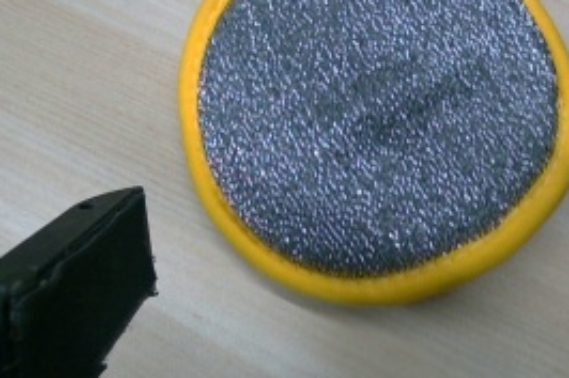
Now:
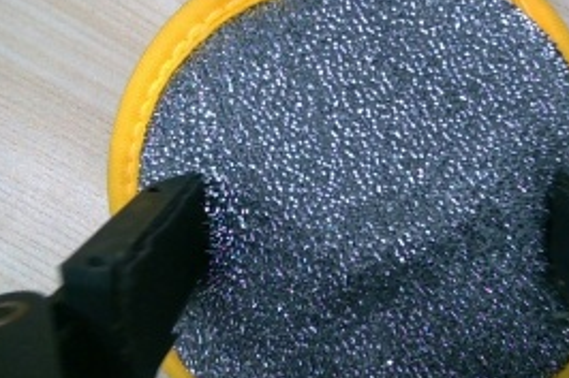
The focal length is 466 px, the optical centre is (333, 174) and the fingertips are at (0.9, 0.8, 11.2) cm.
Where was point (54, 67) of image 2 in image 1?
[134, 24]
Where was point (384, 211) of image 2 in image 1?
[382, 76]
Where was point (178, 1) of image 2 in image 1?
out of view
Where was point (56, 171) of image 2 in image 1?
[135, 99]
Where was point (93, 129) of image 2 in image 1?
[163, 66]
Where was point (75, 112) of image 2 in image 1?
[150, 55]
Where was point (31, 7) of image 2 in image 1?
out of view
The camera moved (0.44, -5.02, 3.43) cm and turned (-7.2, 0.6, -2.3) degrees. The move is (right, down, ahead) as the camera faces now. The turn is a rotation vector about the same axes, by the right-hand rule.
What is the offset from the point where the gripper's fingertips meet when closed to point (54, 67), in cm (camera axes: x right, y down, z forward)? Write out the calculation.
Same point in image 1: (134, 24)
Lens distortion: small
Without the rotation = (134, 24) rotated by (7.2, -0.6, 2.3) degrees = (125, -53)
Parallax in y = -53 - 67 = -120 px
Pixels from centre = -53 - 174 = -227 px
Depth = (focal length * move down - pixels from centre * move ahead) / parallax = (466 * (-5.02) - (-227) * 3.43) / (-120) = (-2339.32 - (-778.61)) / (-120) = -1560.71 / (-120) = 13.0 cm
Right of the camera = (x - centre x) * depth / focal length = (54 - 333) * 13.0 / 466 = -7.8 cm
Down from the camera = (y - centre y) * depth / focal length = (67 - 174) * 13.0 / 466 = -3.0 cm
Offset = (right, down, depth) - fingertips = (-7.8, -3.0, 13.0) - (0.9, 0.8, 11.2) = (-8.7, -3.8, 1.8) cm
Between the fingers? no
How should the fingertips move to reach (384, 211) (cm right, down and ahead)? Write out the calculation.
Same point in image 1: (382, 76)
Lens distortion: small
Without the rotation = (382, 76) rotated by (7.2, -0.6, 2.3) degrees = (384, 15)
Parallax in y = 15 - 211 = -196 px
Pixels from centre = 15 - 174 = -159 px
Depth = (focal length * move down - pixels from centre * move ahead) / parallax = (466 * (-5.02) - (-159) * 3.43) / (-196) = (-2339.32 - (-545.37)) / (-196) = -1793.95 / (-196) = 9.2 cm
Right of the camera = (x - centre x) * depth / focal length = (384 - 333) * 9.2 / 466 = 1.0 cm
Down from the camera = (y - centre y) * depth / focal length = (211 - 174) * 9.2 / 466 = 0.7 cm
Offset = (right, down, depth) - fingertips = (1.0, 0.7, 9.2) - (0.9, 0.8, 11.2) = (0.1, -0.1, -2.0) cm
Between the fingers? yes
